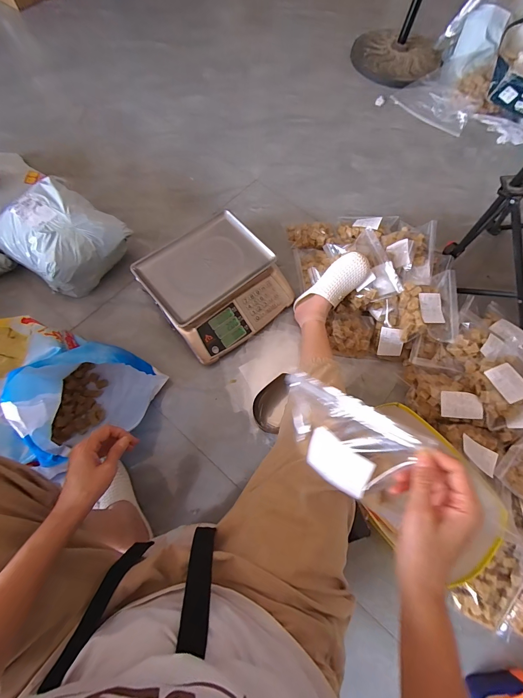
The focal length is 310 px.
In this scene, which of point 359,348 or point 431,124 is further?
point 431,124

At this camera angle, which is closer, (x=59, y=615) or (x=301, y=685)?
(x=301, y=685)

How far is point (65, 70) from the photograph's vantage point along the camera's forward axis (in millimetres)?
1124

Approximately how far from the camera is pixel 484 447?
2.143ft

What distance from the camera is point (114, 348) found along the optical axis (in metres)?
0.701

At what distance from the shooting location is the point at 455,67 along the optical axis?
1266 millimetres

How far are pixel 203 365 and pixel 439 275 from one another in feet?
2.168

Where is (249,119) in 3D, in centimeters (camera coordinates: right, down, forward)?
(-4.4, -84.7, 114.3)

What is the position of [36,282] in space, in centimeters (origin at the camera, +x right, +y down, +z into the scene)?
(-61.7, -18.2, 85.1)

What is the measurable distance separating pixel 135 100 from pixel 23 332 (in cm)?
101.9

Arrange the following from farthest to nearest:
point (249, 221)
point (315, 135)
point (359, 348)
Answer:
1. point (315, 135)
2. point (249, 221)
3. point (359, 348)

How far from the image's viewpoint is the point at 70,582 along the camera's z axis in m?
0.390

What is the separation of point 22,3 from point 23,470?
187.7 cm

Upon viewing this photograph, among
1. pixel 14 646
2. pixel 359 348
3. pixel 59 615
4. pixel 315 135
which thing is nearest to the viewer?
pixel 14 646

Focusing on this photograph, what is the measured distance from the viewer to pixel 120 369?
0.817 meters

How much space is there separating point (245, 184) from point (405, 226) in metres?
0.544

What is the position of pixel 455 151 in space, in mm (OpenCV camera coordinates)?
(786, -800, 1254)

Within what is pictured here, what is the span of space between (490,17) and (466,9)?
0.100 meters

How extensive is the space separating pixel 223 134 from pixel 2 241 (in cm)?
79.7

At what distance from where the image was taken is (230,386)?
82.5cm

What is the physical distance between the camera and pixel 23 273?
865 millimetres

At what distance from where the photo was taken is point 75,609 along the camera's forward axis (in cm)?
39.1

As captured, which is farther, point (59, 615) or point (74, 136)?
point (74, 136)
